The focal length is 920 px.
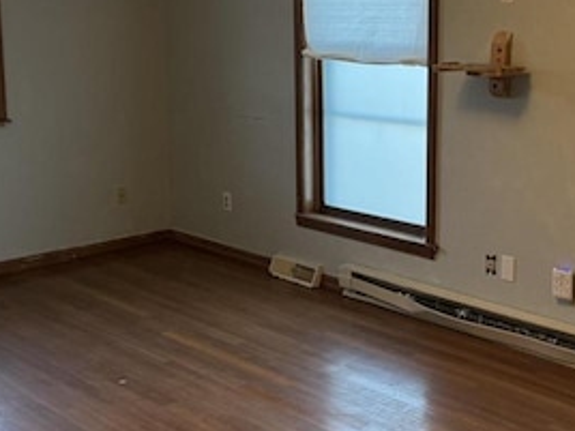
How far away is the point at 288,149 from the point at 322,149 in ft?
0.67

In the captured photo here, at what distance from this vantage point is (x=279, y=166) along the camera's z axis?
521 centimetres

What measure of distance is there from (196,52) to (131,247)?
130 centimetres

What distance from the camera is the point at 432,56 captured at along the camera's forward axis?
4.23 metres

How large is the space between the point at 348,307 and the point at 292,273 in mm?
534

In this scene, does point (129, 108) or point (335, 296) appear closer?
point (335, 296)

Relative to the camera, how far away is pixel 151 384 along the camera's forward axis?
12.4 feet

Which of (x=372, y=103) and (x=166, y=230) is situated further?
(x=166, y=230)

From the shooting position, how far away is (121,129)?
5.78 meters

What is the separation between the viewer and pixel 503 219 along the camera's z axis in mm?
4082

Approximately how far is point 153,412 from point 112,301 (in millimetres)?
1444

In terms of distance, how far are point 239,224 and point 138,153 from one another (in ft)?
2.78

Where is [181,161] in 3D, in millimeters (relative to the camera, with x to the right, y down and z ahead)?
(-668, -346, 5942)

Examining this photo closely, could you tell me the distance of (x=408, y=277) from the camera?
4.59 metres

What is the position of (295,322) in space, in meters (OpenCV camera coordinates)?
(0.04, 0.51, 4.48)

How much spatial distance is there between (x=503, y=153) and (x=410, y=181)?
0.69m

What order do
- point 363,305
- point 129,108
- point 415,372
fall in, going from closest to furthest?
point 415,372
point 363,305
point 129,108

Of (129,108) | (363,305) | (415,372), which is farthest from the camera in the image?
(129,108)

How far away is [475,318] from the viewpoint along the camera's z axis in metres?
4.21

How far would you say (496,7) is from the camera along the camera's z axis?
3.90 metres

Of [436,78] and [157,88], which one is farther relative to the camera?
[157,88]

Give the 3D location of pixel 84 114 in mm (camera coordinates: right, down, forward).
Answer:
(-1203, -608, 5611)

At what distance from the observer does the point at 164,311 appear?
469cm
